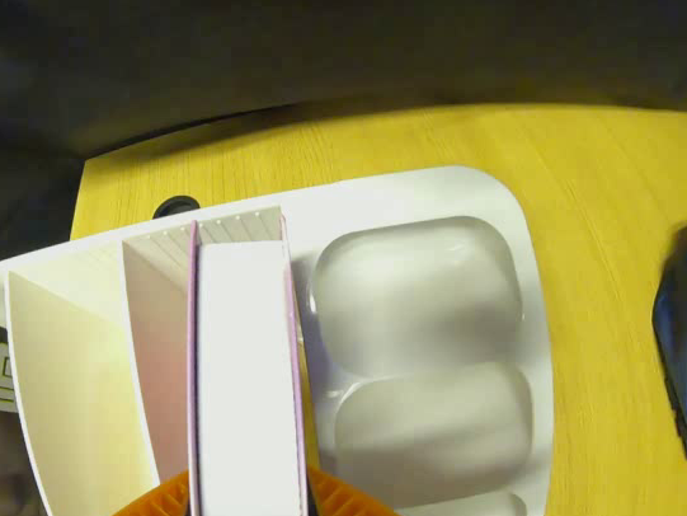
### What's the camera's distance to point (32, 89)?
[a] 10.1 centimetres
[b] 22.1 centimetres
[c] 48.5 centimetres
b

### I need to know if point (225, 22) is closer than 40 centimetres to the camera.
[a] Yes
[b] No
a

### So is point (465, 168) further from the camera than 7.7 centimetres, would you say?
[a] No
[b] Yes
b

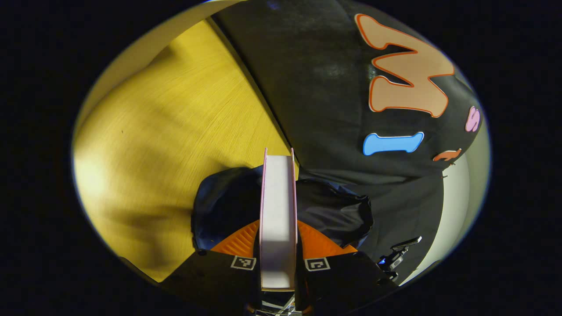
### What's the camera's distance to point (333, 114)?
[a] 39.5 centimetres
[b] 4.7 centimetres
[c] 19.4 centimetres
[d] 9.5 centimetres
a

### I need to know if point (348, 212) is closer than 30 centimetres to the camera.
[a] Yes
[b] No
a

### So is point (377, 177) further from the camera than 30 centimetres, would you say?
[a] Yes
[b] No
a

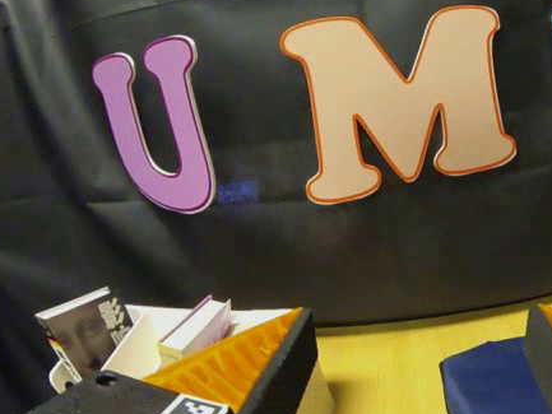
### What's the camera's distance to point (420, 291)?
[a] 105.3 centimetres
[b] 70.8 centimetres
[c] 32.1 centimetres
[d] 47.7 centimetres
b

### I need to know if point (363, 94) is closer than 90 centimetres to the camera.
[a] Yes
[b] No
a

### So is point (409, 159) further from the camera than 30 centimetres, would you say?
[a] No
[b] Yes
b

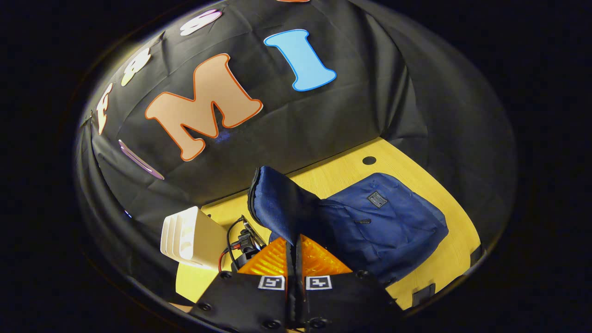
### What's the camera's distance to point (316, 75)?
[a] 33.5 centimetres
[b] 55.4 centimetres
a

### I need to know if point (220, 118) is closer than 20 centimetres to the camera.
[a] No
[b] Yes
a

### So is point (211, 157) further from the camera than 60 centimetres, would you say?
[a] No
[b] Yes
a

